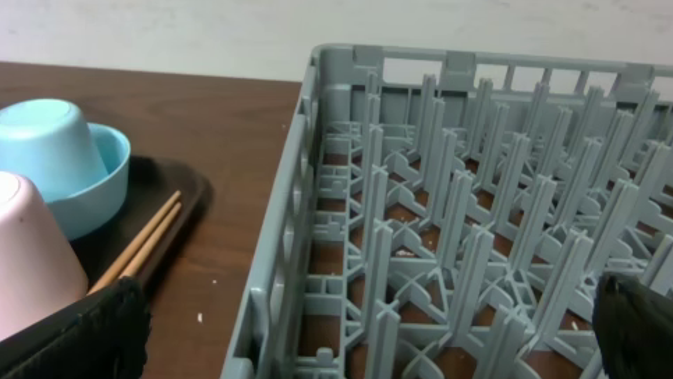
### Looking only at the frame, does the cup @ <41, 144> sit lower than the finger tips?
no

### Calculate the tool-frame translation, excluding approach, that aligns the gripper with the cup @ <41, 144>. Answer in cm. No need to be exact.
left: 21 and down: 5

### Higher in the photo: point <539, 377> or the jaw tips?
the jaw tips

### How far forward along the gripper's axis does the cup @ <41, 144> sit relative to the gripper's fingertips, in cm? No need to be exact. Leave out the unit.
19

